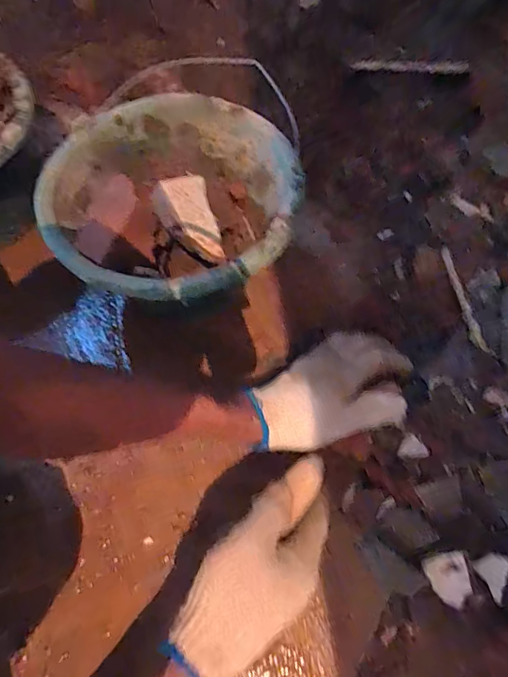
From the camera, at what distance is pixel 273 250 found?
1.342ft

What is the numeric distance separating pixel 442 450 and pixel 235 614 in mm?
261

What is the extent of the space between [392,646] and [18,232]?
2.118ft

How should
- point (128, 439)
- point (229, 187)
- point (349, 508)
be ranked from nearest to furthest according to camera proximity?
1. point (128, 439)
2. point (349, 508)
3. point (229, 187)

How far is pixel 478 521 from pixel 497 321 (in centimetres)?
19.6

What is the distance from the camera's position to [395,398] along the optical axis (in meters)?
0.402

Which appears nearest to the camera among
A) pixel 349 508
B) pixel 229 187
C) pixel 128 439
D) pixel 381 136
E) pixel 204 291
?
pixel 128 439

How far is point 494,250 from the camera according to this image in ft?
1.360

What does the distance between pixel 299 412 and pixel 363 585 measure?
0.190 meters

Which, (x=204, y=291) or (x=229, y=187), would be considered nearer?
(x=204, y=291)

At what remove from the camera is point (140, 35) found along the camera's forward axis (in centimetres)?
78.9

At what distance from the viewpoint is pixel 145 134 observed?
0.495 m

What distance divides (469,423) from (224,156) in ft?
1.350

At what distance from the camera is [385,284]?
0.558 meters

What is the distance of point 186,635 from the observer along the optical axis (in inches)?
11.40

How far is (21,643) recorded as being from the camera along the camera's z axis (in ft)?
1.347

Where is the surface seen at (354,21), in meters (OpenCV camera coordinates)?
(0.131, -0.412, 0.549)

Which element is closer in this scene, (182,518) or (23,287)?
(182,518)

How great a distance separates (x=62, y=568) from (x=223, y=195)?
43.4 cm

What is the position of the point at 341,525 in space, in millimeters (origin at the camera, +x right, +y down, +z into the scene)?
(90, 193, 441)

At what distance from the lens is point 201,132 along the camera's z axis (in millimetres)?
503

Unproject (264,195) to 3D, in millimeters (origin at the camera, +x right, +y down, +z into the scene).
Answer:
(13, -169, 500)

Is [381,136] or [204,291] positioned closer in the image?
[204,291]
